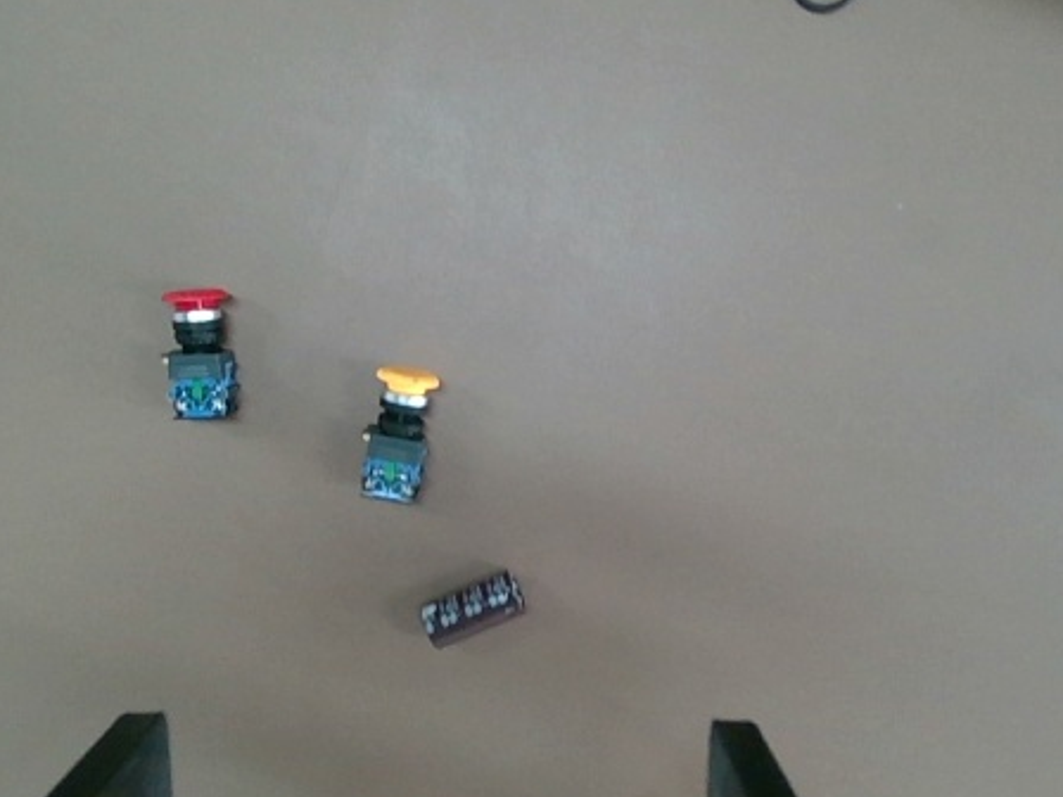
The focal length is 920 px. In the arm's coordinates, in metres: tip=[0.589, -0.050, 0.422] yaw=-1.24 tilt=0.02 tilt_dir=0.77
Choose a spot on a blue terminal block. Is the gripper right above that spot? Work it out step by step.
Blue terminal block: pixel (395, 442)
Where the gripper would land: (492, 440)
Offset right in the picture ≈ -0.059 m
Offset up in the picture ≈ 0.003 m
Picture right, in the arm's axes = (cos(yaw), sin(yaw)) = (cos(-1.24), sin(-1.24)) = (0.325, -0.946)
Picture up, in the arm's axes = (-sin(yaw), cos(yaw)) = (0.946, 0.325)
Move = offset right × picture right + offset up × picture up = -0.059 × (0.325, -0.946) + 0.003 × (0.946, 0.325) = (-0.016, 0.057) m
Target = tip + move = (0.589, -0.050) + (-0.016, 0.057) = (0.573, 0.007) m
Length of the move = √((-0.016)² + 0.057²) = 0.059 m
Lined up (within 0.02 m)? 0.059 ≥ 0.02, so no
